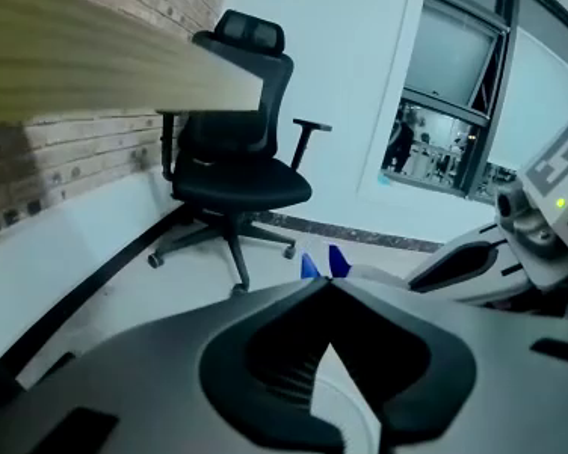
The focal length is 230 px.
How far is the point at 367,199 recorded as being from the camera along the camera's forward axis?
1335mm

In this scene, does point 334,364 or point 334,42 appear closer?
point 334,364

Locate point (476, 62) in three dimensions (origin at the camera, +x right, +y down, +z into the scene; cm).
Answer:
(153.5, -125.9, 110.3)

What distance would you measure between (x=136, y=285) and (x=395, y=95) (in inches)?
60.38

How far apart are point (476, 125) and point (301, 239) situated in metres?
1.629

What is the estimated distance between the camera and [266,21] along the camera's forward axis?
2.818ft

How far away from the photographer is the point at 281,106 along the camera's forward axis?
1.153 m

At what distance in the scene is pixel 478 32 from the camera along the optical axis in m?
0.967

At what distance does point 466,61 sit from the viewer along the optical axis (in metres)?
1.119

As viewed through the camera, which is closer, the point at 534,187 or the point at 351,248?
the point at 534,187

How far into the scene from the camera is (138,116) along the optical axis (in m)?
0.783

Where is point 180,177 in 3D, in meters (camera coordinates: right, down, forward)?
(-0.332, -0.146, 0.702)

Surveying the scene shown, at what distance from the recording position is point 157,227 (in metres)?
1.097

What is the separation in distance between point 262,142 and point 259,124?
9.6cm

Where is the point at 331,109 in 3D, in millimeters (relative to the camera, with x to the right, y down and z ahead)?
(252, -646, 1122)

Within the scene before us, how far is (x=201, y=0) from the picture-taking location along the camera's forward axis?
2.453 feet

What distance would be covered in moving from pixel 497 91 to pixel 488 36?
51.6 cm

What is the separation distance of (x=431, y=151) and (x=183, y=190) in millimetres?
1802

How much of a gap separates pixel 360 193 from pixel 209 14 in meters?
1.343

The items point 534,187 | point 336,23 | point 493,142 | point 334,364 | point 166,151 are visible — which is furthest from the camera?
point 493,142

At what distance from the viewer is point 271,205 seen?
0.802 metres

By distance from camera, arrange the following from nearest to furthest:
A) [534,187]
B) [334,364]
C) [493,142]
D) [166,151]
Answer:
[534,187] < [334,364] < [166,151] < [493,142]

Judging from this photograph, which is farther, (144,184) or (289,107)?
(289,107)
